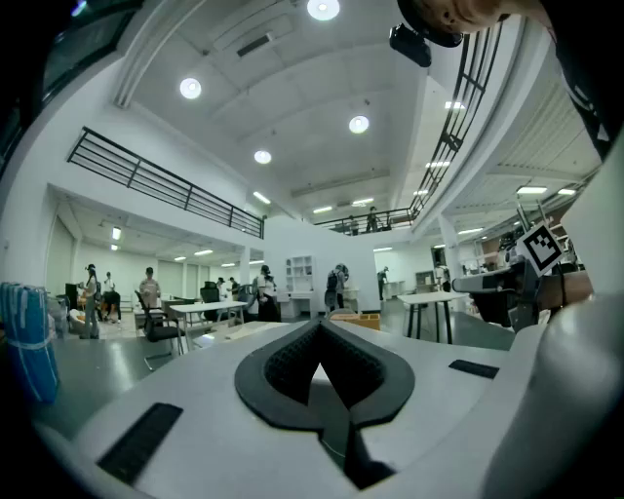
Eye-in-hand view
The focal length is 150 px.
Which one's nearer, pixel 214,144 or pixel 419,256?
pixel 214,144

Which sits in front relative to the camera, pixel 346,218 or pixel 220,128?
pixel 220,128

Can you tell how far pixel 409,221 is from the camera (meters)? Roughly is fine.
5.5 meters

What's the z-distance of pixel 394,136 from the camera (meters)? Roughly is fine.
4.4 meters

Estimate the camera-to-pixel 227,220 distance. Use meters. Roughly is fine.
4.4 meters

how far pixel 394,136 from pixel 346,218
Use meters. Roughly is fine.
3.9 meters

